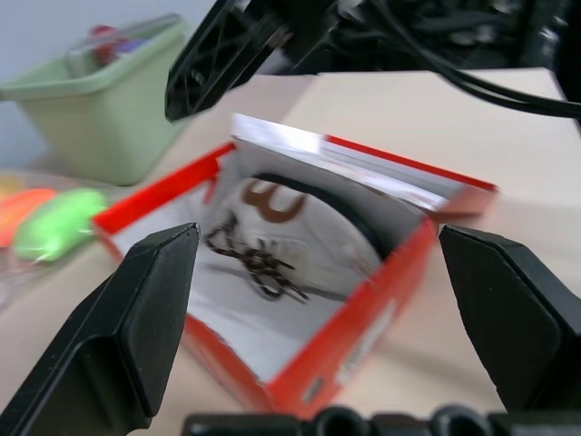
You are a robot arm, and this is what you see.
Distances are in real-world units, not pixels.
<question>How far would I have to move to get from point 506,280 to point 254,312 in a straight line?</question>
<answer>21.1 cm</answer>
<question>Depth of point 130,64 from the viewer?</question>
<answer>39.6 cm</answer>
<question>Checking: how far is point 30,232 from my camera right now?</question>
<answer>36.1 cm</answer>
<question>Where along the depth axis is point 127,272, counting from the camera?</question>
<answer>7.0 cm</answer>
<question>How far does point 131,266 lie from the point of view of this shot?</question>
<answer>7.2 cm</answer>
